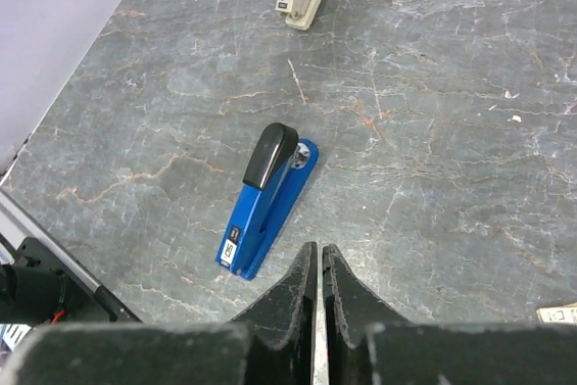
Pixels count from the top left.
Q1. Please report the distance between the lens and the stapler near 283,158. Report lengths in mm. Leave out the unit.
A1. 367

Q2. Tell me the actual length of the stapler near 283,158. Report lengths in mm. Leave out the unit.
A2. 141

